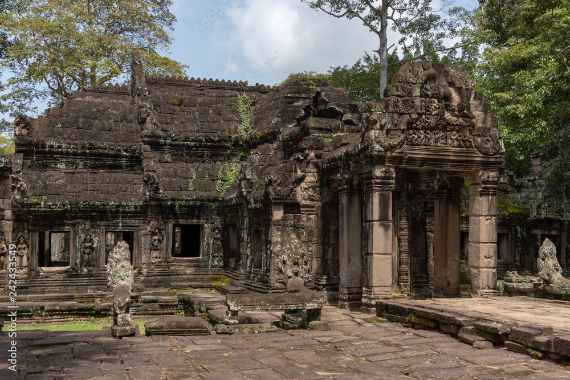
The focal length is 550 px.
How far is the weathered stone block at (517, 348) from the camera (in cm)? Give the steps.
Endpoints: (503, 343), (527, 350)
Real size ≈ 35.6 cm
Size in the image = √((527 − 503)² + (350 − 343)²) = 25 px
Distance = focal length × real size / size in the image = 550 × 35.6 / 25 = 783.2 cm
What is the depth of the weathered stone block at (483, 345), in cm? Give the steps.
Endpoints: (472, 345), (493, 344)
Real size ≈ 32.0 cm
Size in the image = √((493 − 472)² + (345 − 344)²) = 21 px
Distance = focal length × real size / size in the image = 550 × 32.0 / 21 = 838.1 cm
